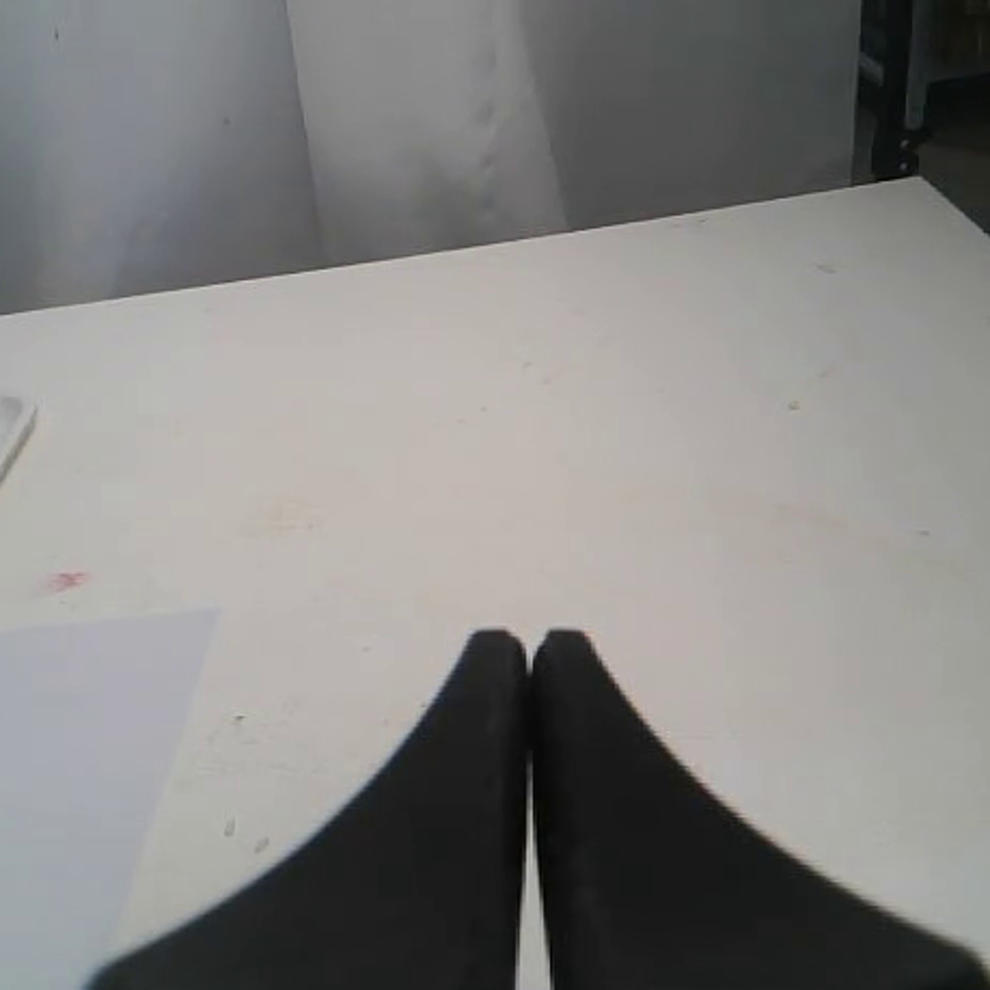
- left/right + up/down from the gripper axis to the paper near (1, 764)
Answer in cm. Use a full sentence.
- To line the gripper up with the paper near (1, 764) in its own frame, it should move 17.0 centimetres left and 14.2 centimetres down.
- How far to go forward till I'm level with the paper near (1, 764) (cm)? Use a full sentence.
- The forward offset of the paper near (1, 764) from the gripper's fingertips along the gripper's pointing direction is 20.2 centimetres.
